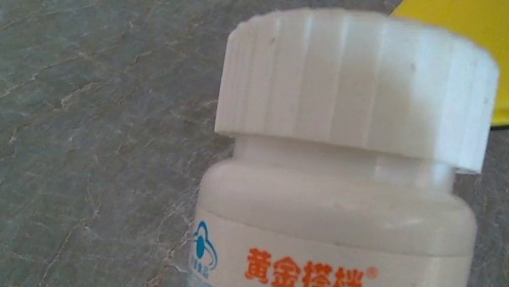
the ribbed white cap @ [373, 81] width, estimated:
1.7 cm.
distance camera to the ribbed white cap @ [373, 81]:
4.9 cm.
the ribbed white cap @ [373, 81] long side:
4.0 cm.
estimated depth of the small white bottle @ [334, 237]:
5.0 cm.
